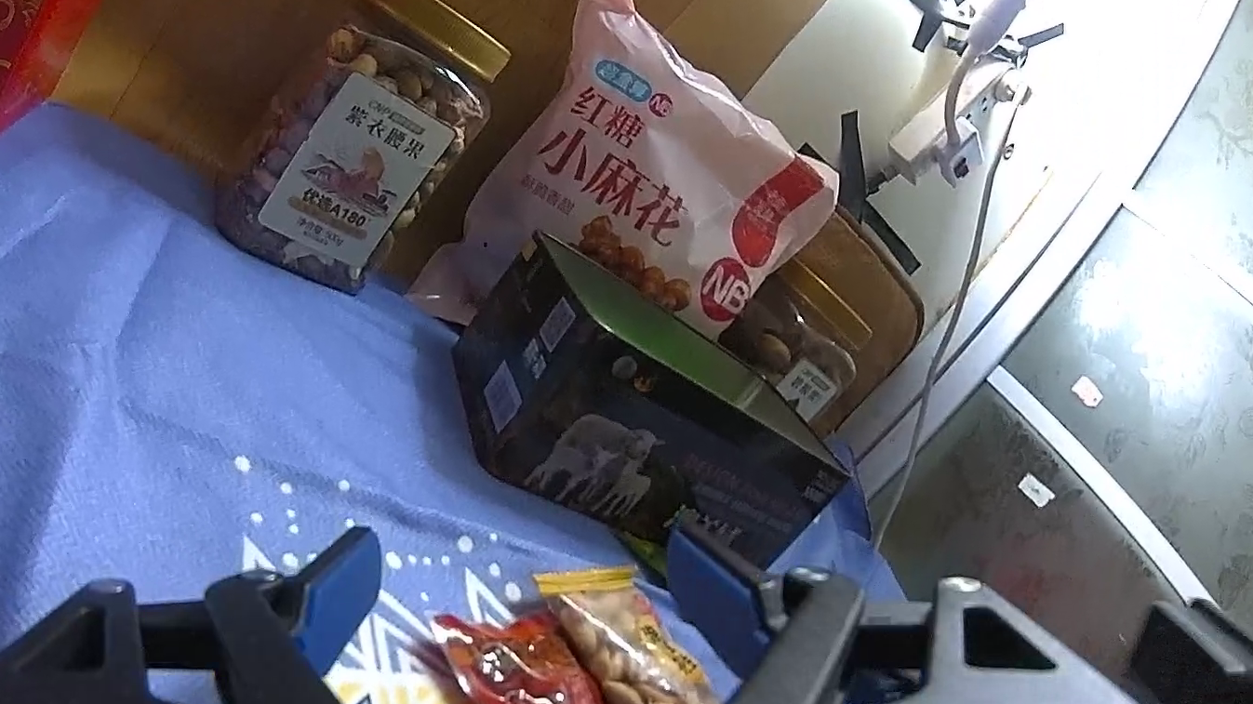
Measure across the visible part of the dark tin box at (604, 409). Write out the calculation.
Physical size ≈ 21.5 cm
Endpoints: (474, 320), (792, 538)
Apparent size = √((792 − 474)² + (538 − 320)²) = 386 px
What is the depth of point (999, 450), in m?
0.595
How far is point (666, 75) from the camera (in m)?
0.375
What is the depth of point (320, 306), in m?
0.319
